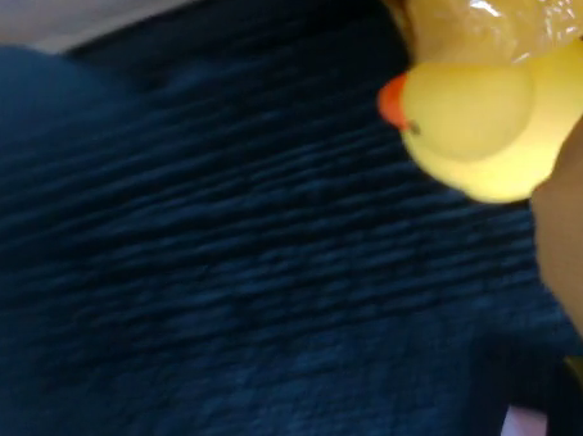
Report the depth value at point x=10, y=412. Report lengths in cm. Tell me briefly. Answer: The z-distance from the camera to point x=10, y=412 is 24.3 cm.
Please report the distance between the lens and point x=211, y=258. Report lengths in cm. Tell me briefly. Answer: Point x=211, y=258 sits 22.9 cm from the camera.
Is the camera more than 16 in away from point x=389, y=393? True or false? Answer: False.
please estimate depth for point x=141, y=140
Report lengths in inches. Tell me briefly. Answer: Looking through the camera, point x=141, y=140 is about 9.2 in away.
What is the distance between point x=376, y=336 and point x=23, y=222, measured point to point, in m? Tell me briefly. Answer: A string stretched from point x=376, y=336 to point x=23, y=222 would measure 0.113 m.
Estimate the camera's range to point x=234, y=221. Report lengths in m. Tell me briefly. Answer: From the viewpoint of this photo, point x=234, y=221 is 0.227 m away.
